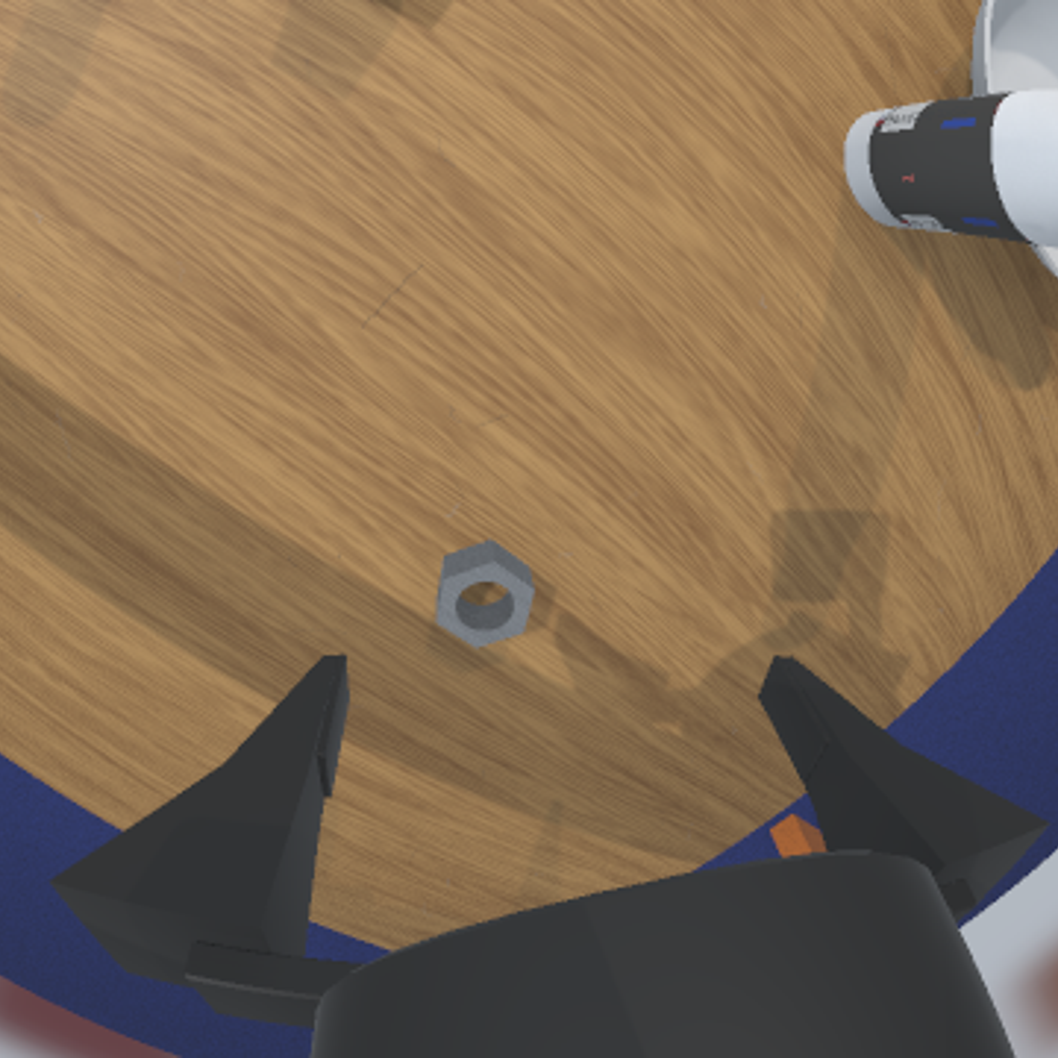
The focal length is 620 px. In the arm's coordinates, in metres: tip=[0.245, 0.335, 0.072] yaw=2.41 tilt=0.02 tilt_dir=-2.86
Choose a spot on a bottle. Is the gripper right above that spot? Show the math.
Bottle: at (1015, 180)
Going straight down, the gripper lands at: (520, 494)
Error right in the picture ≈ 0.112 m
Error up in the picture ≈ 0.127 m
Picture right, in the arm's axes = (cos(yaw), sin(yaw)) = (cos(2.41), sin(2.41)) = (-0.744, 0.668)
Picture up, in the arm's axes = (-sin(yaw), cos(yaw)) = (-0.668, -0.744)
Move = error right × picture right + error up × picture up = 0.112 × (-0.744, 0.668) + 0.127 × (-0.668, -0.744) = (-0.168, -0.020) m
Target = tip + move = (0.245, 0.335) + (-0.168, -0.020) = (0.077, 0.315) m
Length of the move = √((-0.168)² + (-0.020)²) = 0.169 m
Lined up (within 0.02 m)? 0.169 ≥ 0.02, so no
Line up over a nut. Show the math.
Nut: at (492, 615)
Going straight down, the gripper lands at: (520, 494)
Error right in the picture ≈ -0.007 m
Error up in the picture ≈ -0.046 m
Picture right, in the arm's axes = (cos(yaw), sin(yaw)) = (cos(2.41), sin(2.41)) = (-0.744, 0.668)
Picture up, in the arm's axes = (-sin(yaw), cos(yaw)) = (-0.668, -0.744)
Move = error right × picture right + error up × picture up = -0.007 × (-0.744, 0.668) + (-0.046) × (-0.668, -0.744) = (0.036, 0.030) m
Target = tip + move = (0.245, 0.335) + (0.036, 0.030) = (0.281, 0.365) m
Length of the move = √(0.036² + 0.030²) = 0.047 m
Already lined up (within 0.02 m)? 0.047 ≥ 0.02, so no
